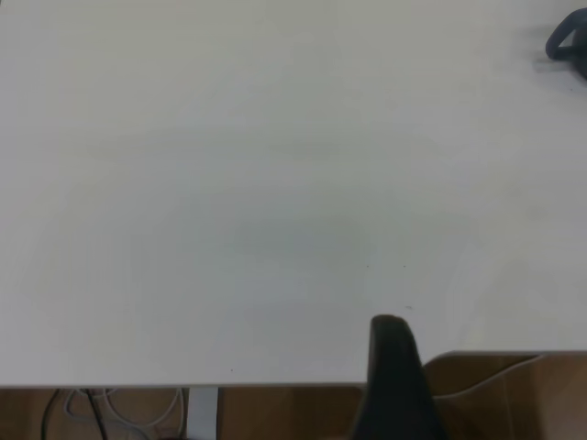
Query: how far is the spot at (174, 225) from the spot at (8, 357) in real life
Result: roughly 17.0 cm
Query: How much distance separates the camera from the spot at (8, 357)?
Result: Roughly 46.1 cm.
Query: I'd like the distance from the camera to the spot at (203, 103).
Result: 56.2 cm, roughly.
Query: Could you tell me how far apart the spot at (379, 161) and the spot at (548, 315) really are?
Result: Estimated: 19.9 cm.
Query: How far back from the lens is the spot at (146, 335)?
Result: 46.8 cm, roughly.
